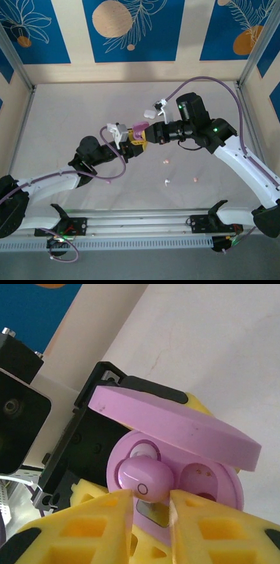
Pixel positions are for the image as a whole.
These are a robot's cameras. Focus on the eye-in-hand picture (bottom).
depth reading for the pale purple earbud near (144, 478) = 92 mm
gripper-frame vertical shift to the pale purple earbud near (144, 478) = 9 mm up
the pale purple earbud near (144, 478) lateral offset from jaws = 3 mm left
